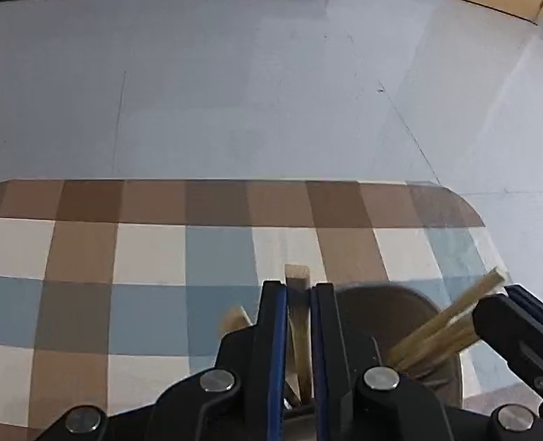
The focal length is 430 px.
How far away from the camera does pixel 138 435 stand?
0.231ft

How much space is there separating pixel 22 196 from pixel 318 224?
29.6cm

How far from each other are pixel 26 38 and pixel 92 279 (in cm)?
116.4

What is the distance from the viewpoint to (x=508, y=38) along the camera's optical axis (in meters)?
1.984

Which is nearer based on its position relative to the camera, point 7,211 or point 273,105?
point 7,211

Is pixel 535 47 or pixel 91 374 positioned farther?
pixel 535 47

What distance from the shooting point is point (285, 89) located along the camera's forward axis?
3.840ft

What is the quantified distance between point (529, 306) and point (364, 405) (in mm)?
99

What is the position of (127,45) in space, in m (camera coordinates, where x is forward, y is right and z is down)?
(1.168, -0.437, -0.515)

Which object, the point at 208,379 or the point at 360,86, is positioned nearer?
the point at 208,379

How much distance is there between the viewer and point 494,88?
149.7 cm

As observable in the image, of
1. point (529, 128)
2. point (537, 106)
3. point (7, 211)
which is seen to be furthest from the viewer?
point (537, 106)

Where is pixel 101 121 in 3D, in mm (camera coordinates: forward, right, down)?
(954, -408, -231)

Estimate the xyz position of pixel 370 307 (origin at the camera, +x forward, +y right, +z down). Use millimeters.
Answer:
(180, 42, 38)

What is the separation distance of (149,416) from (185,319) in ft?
0.883

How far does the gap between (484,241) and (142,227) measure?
371 mm

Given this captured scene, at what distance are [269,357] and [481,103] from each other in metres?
1.563

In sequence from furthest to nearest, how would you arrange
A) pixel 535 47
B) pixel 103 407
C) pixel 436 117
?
1. pixel 535 47
2. pixel 436 117
3. pixel 103 407

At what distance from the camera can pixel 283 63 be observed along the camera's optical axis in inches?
49.65

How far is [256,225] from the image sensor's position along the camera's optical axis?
16.13 inches

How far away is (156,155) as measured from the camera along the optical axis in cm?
91.9

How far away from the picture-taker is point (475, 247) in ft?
1.463

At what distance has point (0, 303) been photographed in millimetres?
305
